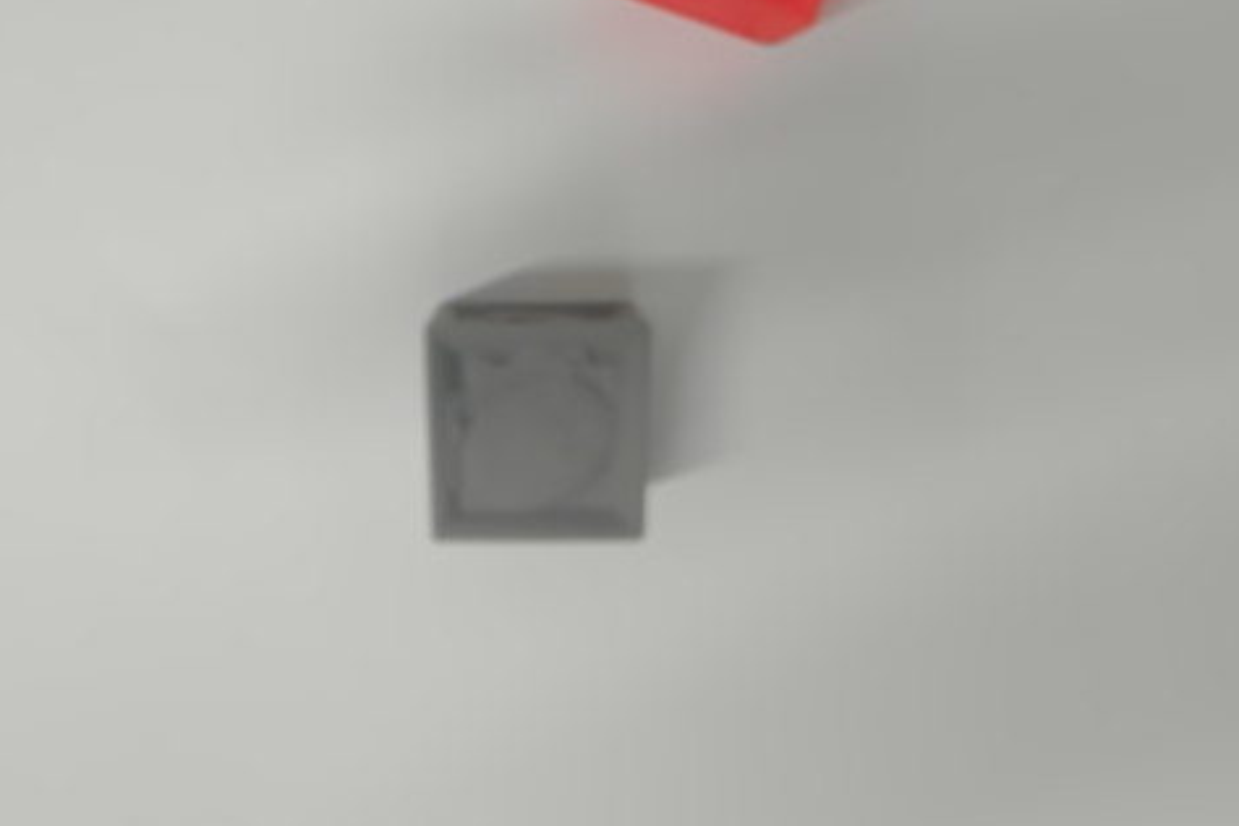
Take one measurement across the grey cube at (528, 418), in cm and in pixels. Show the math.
True size ≈ 5.2 cm
Edge pixels: (432, 418), (646, 418)
Apparent size = 646 - 432 = 214 px
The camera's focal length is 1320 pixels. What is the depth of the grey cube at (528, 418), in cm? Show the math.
Depth = focal length × true size / apparent size = 1320 × 5.2 / 214 = 32.1 cm
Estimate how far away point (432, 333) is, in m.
0.316
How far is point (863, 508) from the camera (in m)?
0.381
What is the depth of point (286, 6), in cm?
34.3
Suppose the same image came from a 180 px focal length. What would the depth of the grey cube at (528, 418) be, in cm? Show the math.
Depth = focal length × true size / apparent size = 180 × 5.2 / 214 = 4.4 cm
